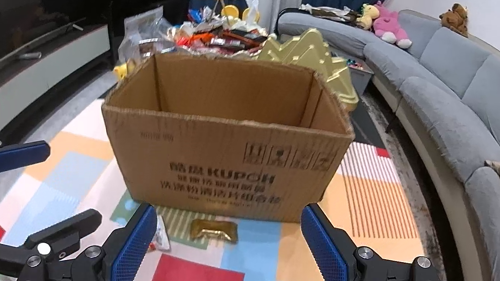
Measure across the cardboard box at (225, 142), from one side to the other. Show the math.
Physical size ≈ 20.0 cm
Edge pixels: (219, 214), (234, 59)
Size in pixels = √((234 - 219)² + (214 - 59)²) = 156 px
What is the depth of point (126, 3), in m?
1.384
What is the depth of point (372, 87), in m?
1.558
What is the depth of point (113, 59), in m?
1.577
